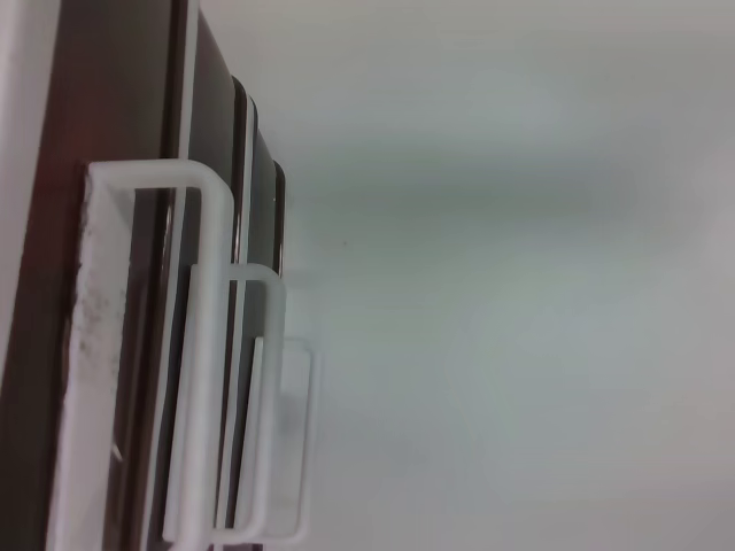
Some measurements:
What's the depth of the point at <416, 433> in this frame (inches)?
It's roughly 15.0 inches from the lens.
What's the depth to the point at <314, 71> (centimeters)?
Its depth is about 44.0 centimeters.
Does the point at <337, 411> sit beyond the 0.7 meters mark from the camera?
No.
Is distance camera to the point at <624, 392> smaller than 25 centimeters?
No.
